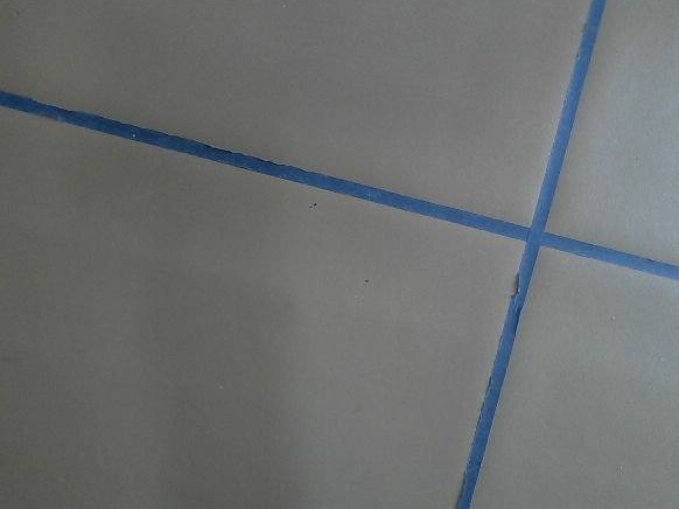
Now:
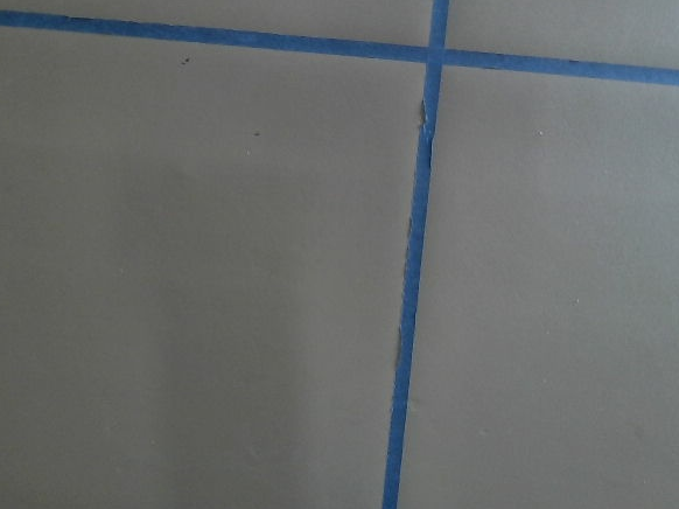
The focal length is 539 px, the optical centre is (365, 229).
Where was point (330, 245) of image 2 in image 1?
[415, 390]
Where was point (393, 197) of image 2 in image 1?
[478, 355]
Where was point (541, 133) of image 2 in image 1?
[614, 318]
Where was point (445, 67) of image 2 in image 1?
[542, 247]
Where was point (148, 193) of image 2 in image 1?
[257, 319]
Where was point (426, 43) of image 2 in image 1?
[529, 224]
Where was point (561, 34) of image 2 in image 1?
[644, 235]
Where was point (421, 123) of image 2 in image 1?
[514, 293]
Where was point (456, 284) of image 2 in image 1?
[520, 440]
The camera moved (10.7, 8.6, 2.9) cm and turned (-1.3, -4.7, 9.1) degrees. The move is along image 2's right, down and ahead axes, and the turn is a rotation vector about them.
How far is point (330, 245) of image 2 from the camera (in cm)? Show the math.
Match in image 1: (415, 390)
Lens distortion: small
With the camera's turn undone = (415, 390) rotated by (1.3, 4.7, -9.1) degrees = (484, 365)
Parallax in x = 484 − 330 = 154 px
Pixels from centre = 484 − 365 = 119 px
Depth = (focal length × move right − pixels from centre × move ahead) ÷ parallax = (539 × 10.7 − 119 × 2.9) ÷ 154 = (5767.3 − 345.1) ÷ 154 = 5422.2 ÷ 154 = 35.2 cm
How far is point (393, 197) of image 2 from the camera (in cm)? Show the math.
Match in image 1: (478, 355)
Lens distortion: small
With the camera's turn undone = (478, 355) rotated by (1.3, 4.7, -9.1) degrees = (542, 322)
Parallax in x = 542 − 393 = 149 px
Pixels from centre = 542 − 365 = 177 px
Depth = (focal length × move right − pixels from centre × move ahead) ÷ parallax = (539 × 10.7 − 177 × 2.9) ÷ 149 = (5767.3 − 513.3) ÷ 149 = 5254 ÷ 149 = 35.3 cm
